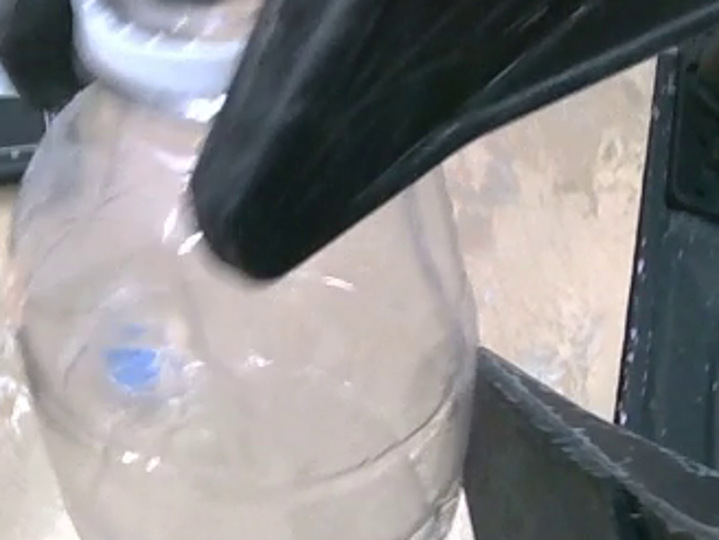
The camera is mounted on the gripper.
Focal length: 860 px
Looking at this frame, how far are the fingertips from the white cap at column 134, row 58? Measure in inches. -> 3.0 inches
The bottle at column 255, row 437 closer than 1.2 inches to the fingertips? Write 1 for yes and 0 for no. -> 0
